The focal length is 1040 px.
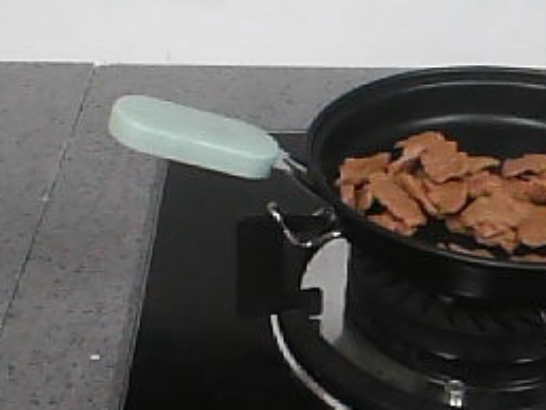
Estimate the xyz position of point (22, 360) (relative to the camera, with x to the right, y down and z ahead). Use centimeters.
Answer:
(-10.7, 6.6, 45.0)

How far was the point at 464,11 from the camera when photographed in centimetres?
68.2

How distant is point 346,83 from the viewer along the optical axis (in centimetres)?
68.2

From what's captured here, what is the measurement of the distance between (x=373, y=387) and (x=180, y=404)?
77 millimetres

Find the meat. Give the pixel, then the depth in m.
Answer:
[498,193], 0.422 m

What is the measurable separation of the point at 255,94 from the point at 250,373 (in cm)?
27.1

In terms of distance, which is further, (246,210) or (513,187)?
(246,210)

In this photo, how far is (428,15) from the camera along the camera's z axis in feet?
2.24

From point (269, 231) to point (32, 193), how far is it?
0.630 ft

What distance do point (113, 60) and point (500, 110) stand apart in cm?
30.8

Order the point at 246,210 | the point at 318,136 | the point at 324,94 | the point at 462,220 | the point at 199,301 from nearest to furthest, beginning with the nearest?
1. the point at 462,220
2. the point at 318,136
3. the point at 199,301
4. the point at 246,210
5. the point at 324,94

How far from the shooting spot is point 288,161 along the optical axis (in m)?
0.41

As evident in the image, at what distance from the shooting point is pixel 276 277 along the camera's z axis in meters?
0.44

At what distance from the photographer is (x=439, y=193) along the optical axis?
420mm

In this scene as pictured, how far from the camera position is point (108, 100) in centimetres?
65.6

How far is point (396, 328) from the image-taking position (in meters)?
0.42

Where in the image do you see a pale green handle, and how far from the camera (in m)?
(195, 136), 0.382 m

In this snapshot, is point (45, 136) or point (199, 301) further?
point (45, 136)

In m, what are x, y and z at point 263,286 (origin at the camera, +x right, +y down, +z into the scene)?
(-0.004, 0.034, 0.438)
